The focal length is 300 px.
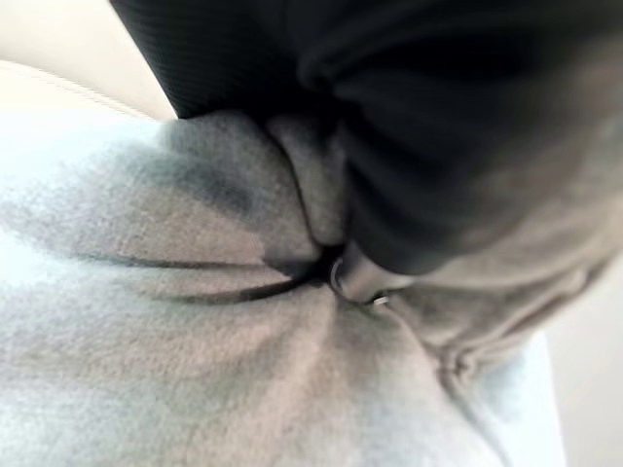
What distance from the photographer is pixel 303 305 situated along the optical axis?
0.099m

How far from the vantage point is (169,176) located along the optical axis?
0.281 feet

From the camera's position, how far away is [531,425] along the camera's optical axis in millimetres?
102

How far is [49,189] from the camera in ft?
0.297

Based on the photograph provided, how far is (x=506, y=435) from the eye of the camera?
0.100m

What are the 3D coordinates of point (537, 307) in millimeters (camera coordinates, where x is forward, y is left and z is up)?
(90, -64, -17)

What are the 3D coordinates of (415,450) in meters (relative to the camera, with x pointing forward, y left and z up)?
(0.090, -0.028, -0.058)

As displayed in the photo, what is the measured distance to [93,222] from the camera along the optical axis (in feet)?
0.289

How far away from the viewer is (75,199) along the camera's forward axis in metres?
0.089

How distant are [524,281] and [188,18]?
101 mm

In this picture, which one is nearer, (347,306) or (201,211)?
(201,211)

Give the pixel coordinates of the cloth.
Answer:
(195, 370)

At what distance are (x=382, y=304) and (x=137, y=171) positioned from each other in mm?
86

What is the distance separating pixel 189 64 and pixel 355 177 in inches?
1.87

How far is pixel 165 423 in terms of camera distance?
8.1 centimetres

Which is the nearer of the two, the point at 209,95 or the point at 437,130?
the point at 437,130

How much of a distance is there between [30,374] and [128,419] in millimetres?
29

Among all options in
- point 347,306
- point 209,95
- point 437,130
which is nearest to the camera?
point 437,130
